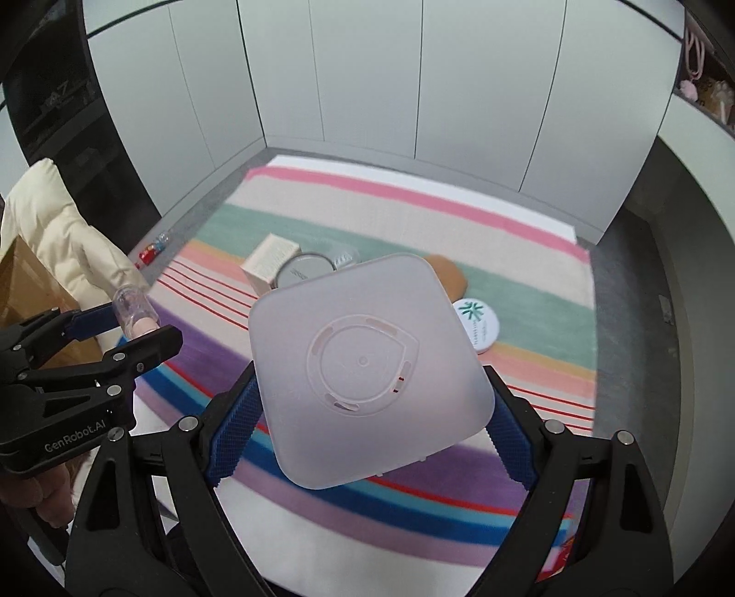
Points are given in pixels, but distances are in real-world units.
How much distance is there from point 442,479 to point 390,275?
19.0 centimetres

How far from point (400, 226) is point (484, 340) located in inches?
7.20

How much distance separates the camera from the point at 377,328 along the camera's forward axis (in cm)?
10.4

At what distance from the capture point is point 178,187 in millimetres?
1037

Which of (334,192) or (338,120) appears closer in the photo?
(334,192)

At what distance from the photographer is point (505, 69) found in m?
0.648

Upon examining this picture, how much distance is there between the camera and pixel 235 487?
187 mm

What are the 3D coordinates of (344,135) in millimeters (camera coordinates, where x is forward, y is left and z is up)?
(1188, 115, 722)

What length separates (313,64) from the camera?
92.0cm

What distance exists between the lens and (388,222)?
14.22 inches

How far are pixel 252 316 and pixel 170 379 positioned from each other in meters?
0.233

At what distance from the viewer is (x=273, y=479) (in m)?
0.194

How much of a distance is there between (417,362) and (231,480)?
224mm

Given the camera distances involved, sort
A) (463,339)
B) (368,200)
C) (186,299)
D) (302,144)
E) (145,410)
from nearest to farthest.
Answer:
1. (463,339)
2. (145,410)
3. (186,299)
4. (368,200)
5. (302,144)

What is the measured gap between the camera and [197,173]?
1108mm

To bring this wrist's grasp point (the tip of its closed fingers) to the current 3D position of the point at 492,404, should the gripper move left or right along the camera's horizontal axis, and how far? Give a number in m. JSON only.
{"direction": "right", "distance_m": 0.043}

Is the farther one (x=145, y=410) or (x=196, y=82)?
(x=196, y=82)

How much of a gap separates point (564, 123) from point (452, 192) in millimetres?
758

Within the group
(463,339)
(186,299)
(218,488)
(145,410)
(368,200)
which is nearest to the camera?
(463,339)

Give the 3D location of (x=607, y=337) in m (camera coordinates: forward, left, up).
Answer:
(0.716, -0.837, -0.169)

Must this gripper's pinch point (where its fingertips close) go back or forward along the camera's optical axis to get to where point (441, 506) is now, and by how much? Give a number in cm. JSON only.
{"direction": "forward", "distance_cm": 4.9}

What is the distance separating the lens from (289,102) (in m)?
1.133

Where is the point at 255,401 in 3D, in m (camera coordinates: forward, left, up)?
(0.097, 0.044, -0.043)

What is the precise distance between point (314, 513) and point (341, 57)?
4.315 feet

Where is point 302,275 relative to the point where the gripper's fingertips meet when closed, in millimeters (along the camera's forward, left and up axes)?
(113, 58, 48)

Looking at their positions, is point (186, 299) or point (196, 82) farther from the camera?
point (196, 82)

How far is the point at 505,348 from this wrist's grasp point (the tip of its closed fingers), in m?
0.189
